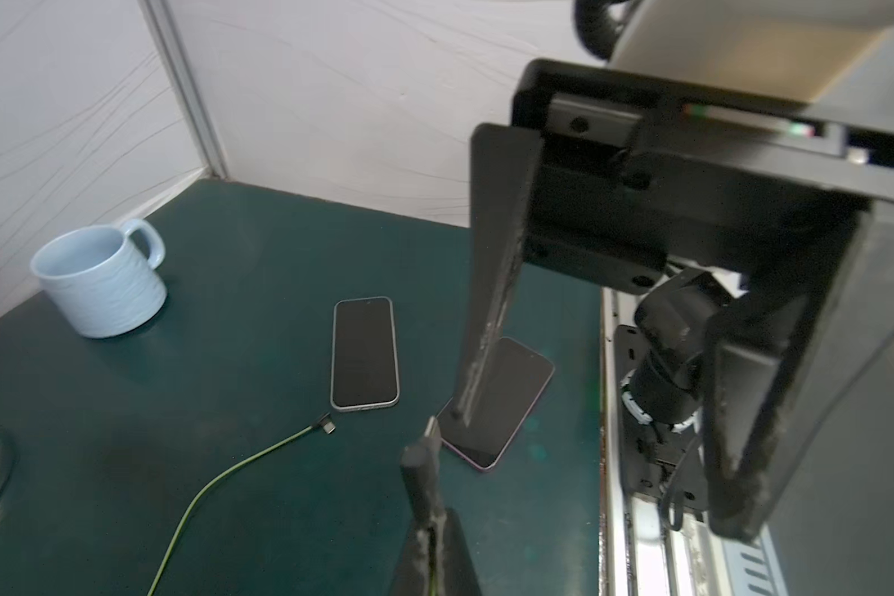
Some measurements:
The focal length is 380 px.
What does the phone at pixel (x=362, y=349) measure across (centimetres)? 7 centimetres
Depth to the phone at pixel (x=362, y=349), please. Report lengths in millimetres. 441 millimetres
